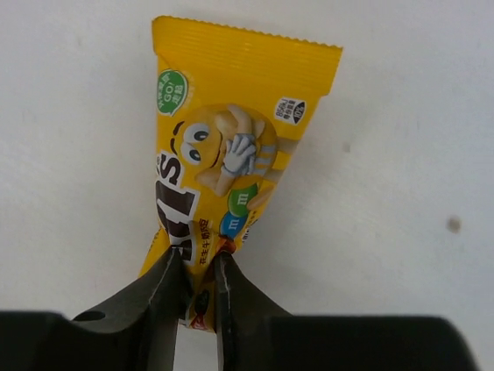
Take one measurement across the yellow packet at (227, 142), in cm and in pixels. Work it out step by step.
Physical span ~ 10.9 cm
Edges: (193, 327), (248, 31)
Apparent span = sqrt((248 - 193)**2 + (327 - 31)**2) = 301 px
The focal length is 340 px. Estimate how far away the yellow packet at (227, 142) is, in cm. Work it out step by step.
Distance = focal length * physical span / apparent span = 340 * 10.9 / 301 = 12.3 cm
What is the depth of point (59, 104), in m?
0.158
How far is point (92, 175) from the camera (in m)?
0.162
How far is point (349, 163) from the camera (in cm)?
14.5
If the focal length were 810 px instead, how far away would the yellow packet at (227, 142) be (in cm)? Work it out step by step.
Distance = focal length * physical span / apparent span = 810 * 10.9 / 301 = 29.3 cm
